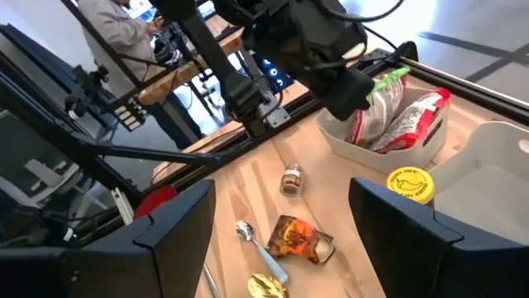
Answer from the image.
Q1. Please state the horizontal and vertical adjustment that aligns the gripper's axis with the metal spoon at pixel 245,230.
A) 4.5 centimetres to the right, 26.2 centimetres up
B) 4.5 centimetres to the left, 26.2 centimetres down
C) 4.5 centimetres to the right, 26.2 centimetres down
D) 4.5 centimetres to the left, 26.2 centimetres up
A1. B

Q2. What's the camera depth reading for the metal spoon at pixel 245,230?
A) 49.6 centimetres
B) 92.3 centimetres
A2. A

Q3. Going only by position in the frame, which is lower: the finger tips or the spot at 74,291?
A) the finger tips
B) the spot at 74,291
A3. B

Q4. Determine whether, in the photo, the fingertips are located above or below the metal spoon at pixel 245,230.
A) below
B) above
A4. B

